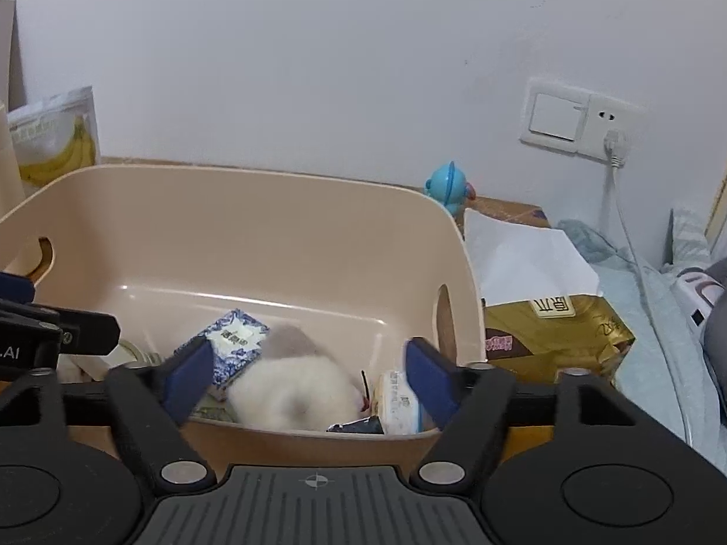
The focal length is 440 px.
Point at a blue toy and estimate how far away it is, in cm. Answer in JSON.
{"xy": [449, 184], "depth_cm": 47.4}
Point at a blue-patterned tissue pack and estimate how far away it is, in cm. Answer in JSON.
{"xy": [232, 345], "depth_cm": 29.4}
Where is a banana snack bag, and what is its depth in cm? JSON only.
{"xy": [57, 143], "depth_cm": 41.1}
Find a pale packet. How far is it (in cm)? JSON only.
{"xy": [399, 404], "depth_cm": 21.0}
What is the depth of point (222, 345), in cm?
29.5
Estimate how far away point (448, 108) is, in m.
0.523
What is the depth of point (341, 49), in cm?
50.7
